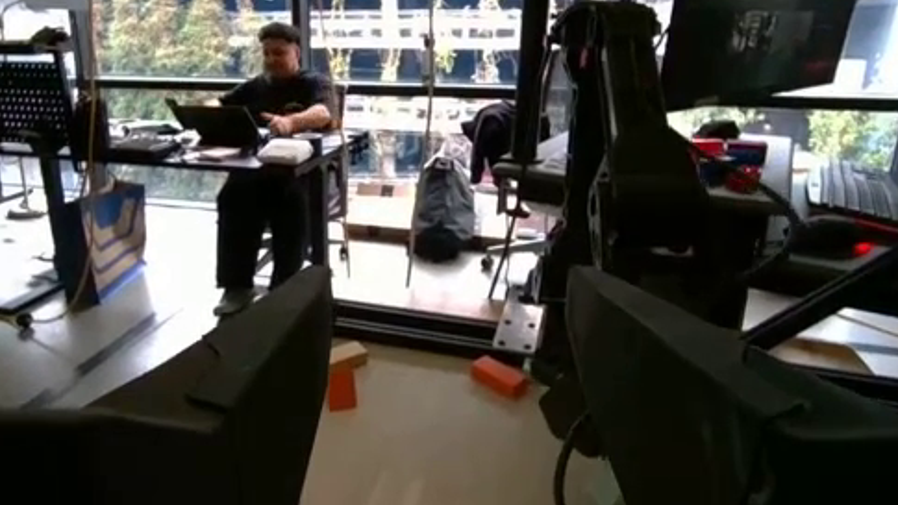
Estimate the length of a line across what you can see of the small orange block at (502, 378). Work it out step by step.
Physical size ~ 6.0 cm
Opposite edges: (475, 365), (524, 389)
Size in pixels = sqrt((524 - 475)**2 + (389 - 365)**2) = 55 px
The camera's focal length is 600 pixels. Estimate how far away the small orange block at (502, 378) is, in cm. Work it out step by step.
Distance from the camera = focal length * physical size / size in pixels = 600 * 6.0 / 55 = 65.5 cm
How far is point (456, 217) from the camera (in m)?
3.262
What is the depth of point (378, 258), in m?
3.275
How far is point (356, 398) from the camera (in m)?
0.648
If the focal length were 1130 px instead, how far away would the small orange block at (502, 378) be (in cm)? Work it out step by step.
Distance from the camera = focal length * physical size / size in pixels = 1130 * 6.0 / 55 = 123.3 cm
